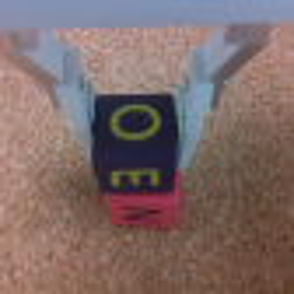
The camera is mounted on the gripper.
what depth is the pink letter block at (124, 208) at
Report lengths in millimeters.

approximately 182 mm

